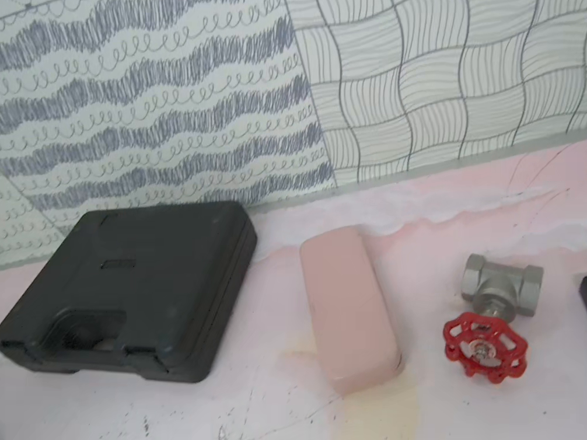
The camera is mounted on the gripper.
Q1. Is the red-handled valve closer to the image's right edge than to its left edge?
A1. yes

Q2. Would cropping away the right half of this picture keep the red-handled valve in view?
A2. no

